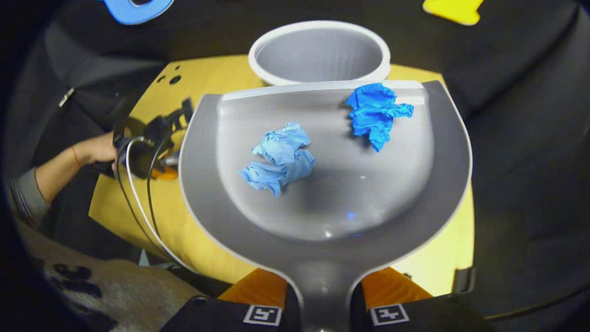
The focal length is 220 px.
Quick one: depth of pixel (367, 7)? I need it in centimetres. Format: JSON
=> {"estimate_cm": 28.0}
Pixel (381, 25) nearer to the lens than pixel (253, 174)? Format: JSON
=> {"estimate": false}
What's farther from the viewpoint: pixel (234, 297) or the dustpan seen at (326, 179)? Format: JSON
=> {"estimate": "dustpan seen at (326, 179)"}
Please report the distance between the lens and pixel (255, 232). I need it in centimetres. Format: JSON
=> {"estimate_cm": 14.2}
